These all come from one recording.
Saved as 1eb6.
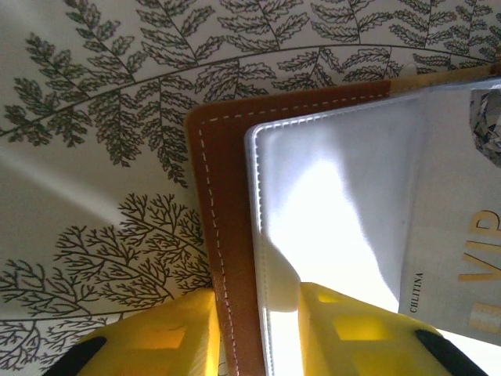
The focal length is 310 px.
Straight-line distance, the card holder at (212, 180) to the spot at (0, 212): 5 cm.
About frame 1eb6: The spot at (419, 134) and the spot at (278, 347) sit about 8 cm from each other.
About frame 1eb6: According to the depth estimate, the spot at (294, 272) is 9 cm from the camera.
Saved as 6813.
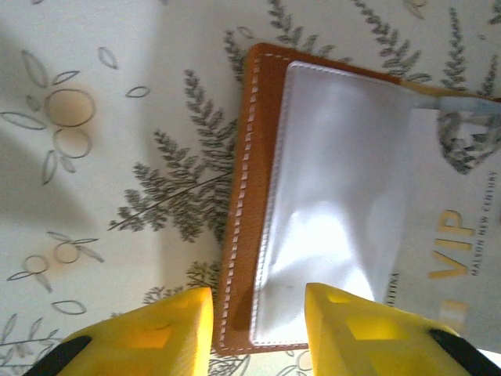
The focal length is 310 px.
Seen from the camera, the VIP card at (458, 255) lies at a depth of 11 cm.
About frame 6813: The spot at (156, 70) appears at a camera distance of 9 cm.
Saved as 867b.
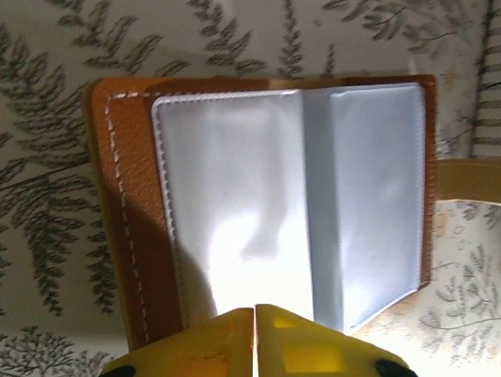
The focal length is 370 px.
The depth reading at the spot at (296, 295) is 13 cm.
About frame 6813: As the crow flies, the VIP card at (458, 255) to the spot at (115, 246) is 12 cm.
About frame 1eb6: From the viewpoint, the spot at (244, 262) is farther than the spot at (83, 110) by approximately 2 cm.
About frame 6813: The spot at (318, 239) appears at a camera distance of 11 cm.
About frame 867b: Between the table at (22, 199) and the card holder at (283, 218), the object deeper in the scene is the card holder.
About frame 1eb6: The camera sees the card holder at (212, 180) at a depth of 8 cm.
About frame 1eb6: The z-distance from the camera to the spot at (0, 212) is 7 cm.
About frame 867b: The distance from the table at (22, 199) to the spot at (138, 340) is 4 cm.
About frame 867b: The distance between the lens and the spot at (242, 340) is 7 cm.
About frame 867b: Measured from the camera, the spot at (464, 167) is 18 cm away.
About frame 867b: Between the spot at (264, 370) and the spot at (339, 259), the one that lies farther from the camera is the spot at (339, 259).
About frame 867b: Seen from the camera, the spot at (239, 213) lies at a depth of 11 cm.
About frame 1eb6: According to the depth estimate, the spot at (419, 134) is 10 cm from the camera.
